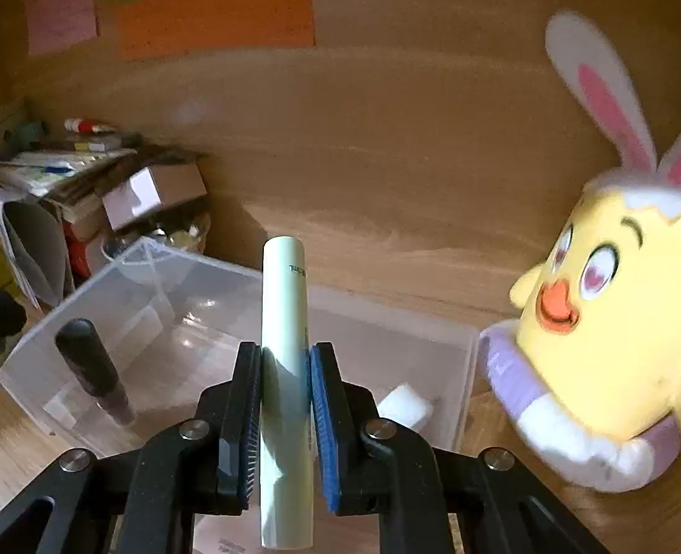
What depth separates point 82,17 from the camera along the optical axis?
10.73 inches

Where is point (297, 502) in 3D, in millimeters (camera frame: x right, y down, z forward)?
(-10, 64, 95)

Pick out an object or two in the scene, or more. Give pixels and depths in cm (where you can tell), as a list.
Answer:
- pale green tube (284,345): 11.7 cm
- clear bin (225,322)

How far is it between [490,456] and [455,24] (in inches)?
10.08

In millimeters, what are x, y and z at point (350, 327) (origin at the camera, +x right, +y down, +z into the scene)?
(7, 33, 252)

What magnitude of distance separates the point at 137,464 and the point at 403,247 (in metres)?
0.294

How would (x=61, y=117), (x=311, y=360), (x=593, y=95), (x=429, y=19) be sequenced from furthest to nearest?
(x=61, y=117) > (x=429, y=19) > (x=593, y=95) > (x=311, y=360)

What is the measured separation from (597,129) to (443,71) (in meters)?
0.122

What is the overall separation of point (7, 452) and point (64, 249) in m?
0.208

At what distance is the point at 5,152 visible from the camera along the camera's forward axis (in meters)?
0.323

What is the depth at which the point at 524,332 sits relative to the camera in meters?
0.219

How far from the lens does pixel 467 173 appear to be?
0.277 metres

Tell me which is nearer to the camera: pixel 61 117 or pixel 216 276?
pixel 216 276

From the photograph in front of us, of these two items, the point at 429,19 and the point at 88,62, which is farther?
the point at 88,62

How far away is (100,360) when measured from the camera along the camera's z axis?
7.29 inches

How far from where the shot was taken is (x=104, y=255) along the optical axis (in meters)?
0.308

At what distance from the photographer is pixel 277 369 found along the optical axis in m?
0.113

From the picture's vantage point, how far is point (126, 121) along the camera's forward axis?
1.119 feet
